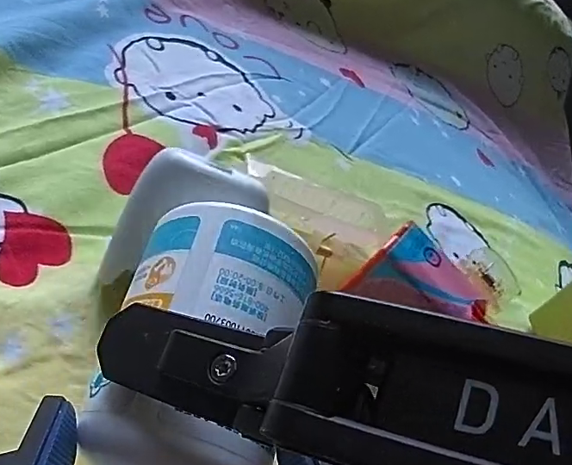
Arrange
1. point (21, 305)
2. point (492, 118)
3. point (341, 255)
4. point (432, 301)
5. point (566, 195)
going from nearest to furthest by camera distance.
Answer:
1. point (21, 305)
2. point (432, 301)
3. point (341, 255)
4. point (492, 118)
5. point (566, 195)

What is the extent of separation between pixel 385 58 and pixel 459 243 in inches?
11.20

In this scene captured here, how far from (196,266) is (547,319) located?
0.293 m

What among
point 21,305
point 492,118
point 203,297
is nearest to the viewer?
point 203,297

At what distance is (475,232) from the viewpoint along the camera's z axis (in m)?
0.391

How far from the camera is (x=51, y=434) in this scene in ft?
0.294

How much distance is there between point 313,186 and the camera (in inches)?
10.20

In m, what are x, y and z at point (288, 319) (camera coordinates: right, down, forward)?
(0.001, 0.021, 0.130)

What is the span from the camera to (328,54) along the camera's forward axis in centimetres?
47.8

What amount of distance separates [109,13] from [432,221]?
25.7 cm

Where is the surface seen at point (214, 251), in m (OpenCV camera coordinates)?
(-0.017, 0.004, 0.125)

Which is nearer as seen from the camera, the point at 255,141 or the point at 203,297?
the point at 203,297

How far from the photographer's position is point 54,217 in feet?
0.645

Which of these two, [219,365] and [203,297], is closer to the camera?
[219,365]

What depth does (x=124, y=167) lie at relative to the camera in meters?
0.234

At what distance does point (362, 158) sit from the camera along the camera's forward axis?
36.8 centimetres

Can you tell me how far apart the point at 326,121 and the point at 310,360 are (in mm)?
327

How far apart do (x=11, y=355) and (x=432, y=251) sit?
0.175m

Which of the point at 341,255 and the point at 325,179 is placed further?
the point at 325,179

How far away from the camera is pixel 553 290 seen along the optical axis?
16.32 inches

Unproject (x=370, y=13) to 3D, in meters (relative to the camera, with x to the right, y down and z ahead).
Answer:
(0.103, -0.245, 0.561)

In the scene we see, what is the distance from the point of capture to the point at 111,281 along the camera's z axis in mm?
185

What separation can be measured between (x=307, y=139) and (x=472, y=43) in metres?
0.399
